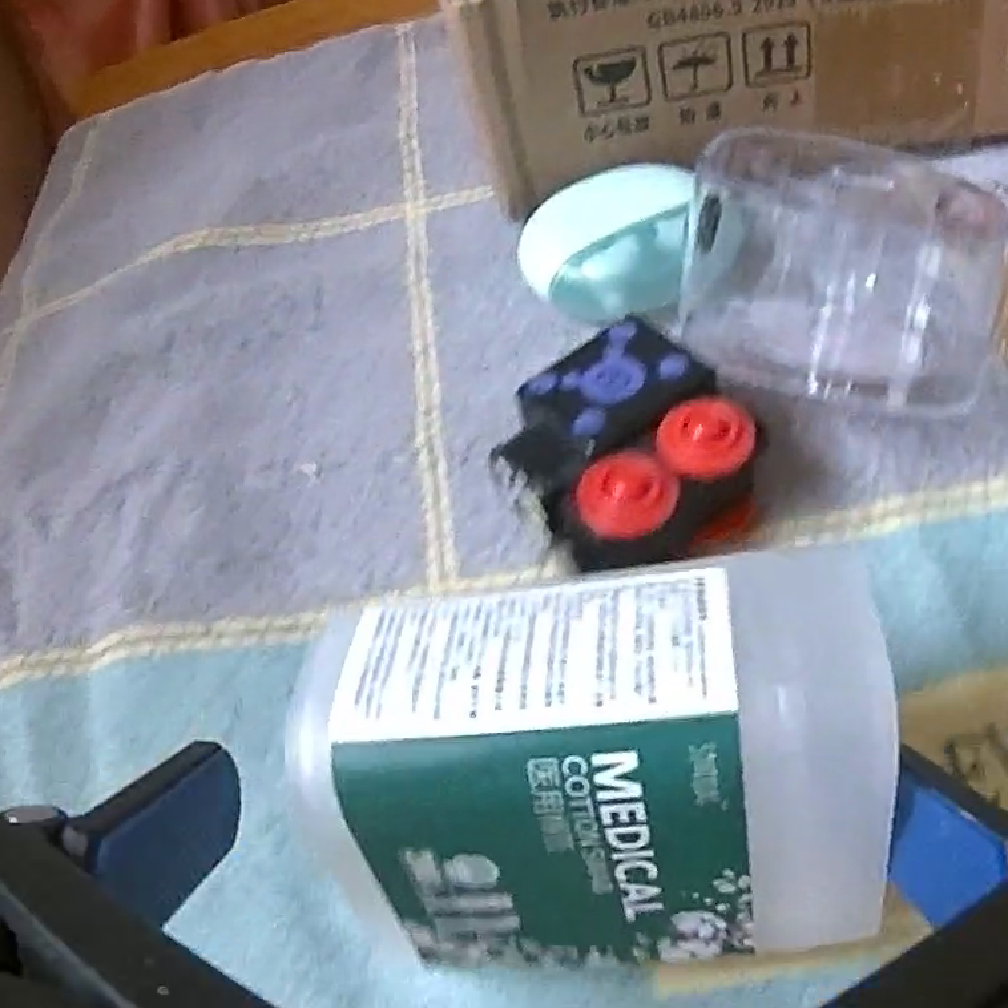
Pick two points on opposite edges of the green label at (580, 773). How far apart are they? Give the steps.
Actual size ≈ 5.0 cm
Edges: (338, 792), (740, 761)
Size in pixels = sqrt((740 - 338)^2 + (792 - 761)^2) = 403 px
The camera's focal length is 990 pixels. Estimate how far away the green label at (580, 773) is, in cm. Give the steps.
Depth = focal length * actual size / size in pixels = 990 * 5.0 / 403 = 12.3 cm
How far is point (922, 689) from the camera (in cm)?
18.7
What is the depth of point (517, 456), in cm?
21.1
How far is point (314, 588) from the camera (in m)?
0.225
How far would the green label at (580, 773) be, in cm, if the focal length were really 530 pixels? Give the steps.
Depth = focal length * actual size / size in pixels = 530 * 5.0 / 403 = 6.6 cm
